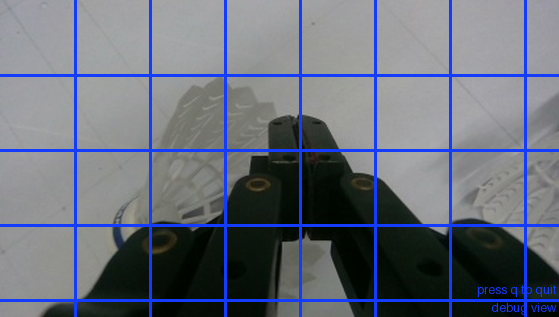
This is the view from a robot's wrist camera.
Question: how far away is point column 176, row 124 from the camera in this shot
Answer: Looks like 129 mm.

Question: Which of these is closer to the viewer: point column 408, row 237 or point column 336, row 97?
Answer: Point column 408, row 237 is nearer.

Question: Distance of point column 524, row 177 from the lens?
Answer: Close to 130 mm.

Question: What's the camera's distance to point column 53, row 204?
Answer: It's roughly 129 mm from the lens.

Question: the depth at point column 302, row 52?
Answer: Depth: 142 mm.

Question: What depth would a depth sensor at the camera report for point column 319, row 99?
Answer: The depth is 137 mm.

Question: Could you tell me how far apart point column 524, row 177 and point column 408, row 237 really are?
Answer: Estimated: 110 mm.

